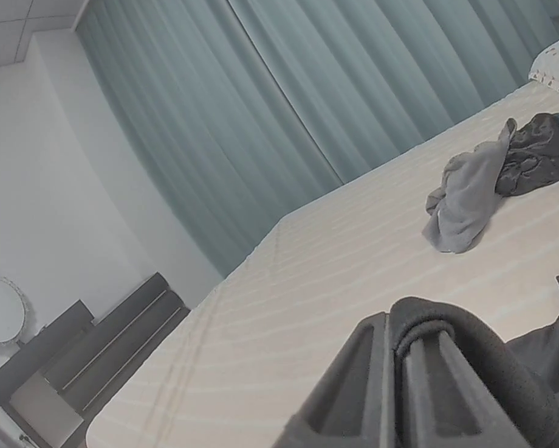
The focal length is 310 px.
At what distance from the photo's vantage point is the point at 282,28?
1.664 metres

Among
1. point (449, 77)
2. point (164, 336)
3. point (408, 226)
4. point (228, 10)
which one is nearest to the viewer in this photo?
point (408, 226)

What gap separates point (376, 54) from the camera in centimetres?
147.4

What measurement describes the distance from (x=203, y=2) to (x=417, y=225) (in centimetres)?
204.8

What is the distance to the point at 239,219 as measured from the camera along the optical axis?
2621 mm

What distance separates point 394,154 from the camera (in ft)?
5.626

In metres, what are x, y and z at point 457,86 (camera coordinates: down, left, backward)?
(-0.699, -0.897, -1.340)

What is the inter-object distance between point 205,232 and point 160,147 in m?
0.823

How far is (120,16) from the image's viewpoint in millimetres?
2290

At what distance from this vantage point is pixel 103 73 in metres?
2.694

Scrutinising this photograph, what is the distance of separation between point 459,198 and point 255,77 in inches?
68.87

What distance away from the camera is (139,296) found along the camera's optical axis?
2644 millimetres

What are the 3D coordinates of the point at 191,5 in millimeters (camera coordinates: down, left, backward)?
(-1420, 702, -1893)

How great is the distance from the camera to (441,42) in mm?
1266

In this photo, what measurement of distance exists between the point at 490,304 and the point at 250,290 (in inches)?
33.99

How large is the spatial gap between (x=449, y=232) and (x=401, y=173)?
694 mm

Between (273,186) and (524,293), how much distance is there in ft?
6.632

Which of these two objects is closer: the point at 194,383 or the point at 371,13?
the point at 194,383

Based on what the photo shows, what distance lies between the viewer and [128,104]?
2.677 m

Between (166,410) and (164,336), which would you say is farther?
(164,336)

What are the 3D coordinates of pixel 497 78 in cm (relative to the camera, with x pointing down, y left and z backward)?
(-71.6, -107.7, -121.1)

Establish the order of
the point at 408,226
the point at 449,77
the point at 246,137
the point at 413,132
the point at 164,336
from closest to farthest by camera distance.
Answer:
the point at 408,226 < the point at 449,77 < the point at 413,132 < the point at 246,137 < the point at 164,336
